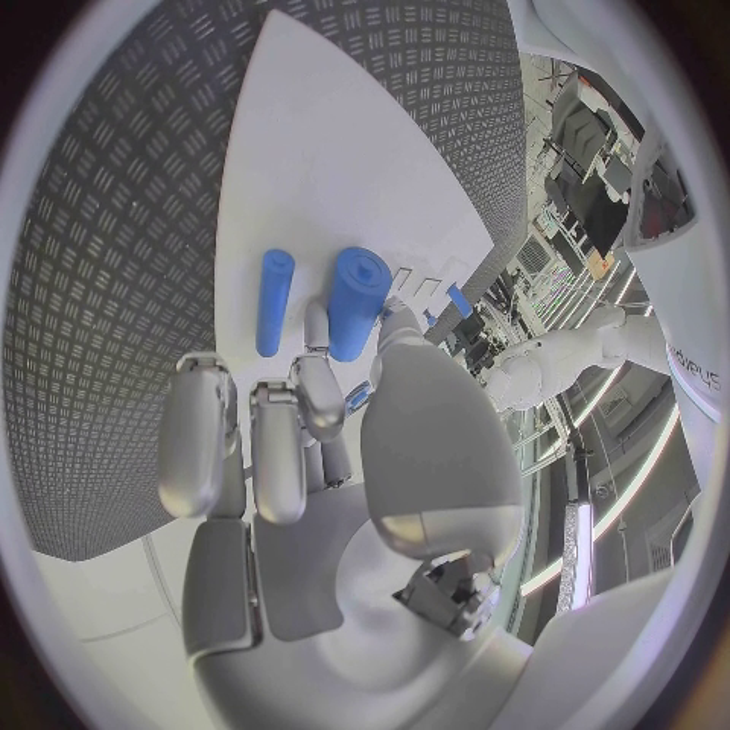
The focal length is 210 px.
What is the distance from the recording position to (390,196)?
0.10 meters

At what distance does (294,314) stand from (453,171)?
0.14 metres

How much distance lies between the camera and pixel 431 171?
0.10m

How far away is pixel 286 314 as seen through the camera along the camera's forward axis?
0.382 ft

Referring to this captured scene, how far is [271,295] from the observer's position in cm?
8.1

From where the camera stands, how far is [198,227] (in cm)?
5.6

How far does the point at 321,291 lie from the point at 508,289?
2.697 ft

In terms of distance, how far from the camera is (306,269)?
10.3cm

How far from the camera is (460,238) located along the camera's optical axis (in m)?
0.19

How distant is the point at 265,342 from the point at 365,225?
0.08m

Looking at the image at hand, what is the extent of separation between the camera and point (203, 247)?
0.06 meters

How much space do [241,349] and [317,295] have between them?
54 mm

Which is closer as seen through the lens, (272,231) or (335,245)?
(272,231)

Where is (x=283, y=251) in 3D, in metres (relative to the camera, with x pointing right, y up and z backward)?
(-0.033, 0.039, -0.080)

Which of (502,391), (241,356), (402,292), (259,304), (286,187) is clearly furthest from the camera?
(502,391)

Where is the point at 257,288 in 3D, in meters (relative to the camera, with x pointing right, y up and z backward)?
(-0.050, 0.030, -0.091)

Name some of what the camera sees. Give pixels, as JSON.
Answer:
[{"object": "blue cylinder", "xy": [358, 300]}]

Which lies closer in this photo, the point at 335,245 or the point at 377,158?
the point at 377,158
